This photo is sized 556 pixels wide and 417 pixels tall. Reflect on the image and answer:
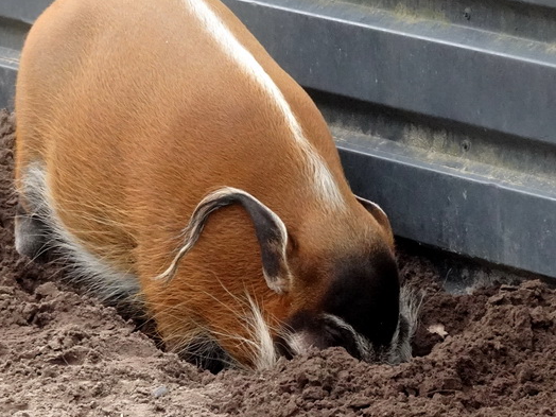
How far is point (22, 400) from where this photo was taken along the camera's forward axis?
709 centimetres

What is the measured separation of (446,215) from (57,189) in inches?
53.7

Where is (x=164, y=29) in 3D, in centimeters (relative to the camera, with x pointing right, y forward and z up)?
(-36, 883, 57)

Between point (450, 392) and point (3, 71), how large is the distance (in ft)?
13.1

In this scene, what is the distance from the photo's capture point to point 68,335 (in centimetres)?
786

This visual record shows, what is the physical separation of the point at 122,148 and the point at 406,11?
0.99m

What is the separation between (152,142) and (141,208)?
0.68 feet

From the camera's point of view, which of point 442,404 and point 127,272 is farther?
point 127,272

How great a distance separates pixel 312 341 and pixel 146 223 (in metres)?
0.89

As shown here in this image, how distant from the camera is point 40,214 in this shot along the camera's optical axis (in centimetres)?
951

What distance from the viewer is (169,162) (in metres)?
8.41

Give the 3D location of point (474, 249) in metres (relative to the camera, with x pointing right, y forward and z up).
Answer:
(0.61, 8.60, -0.13)

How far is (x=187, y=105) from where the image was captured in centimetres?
845

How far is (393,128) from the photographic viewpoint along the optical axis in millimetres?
8982

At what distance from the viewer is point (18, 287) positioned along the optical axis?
8.74 meters

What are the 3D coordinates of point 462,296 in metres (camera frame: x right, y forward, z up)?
(0.57, 8.64, -0.27)

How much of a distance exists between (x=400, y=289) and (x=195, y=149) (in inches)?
29.3

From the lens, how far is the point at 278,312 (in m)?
8.02

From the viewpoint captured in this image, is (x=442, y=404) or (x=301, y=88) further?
(x=301, y=88)

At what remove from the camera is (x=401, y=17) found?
8747mm
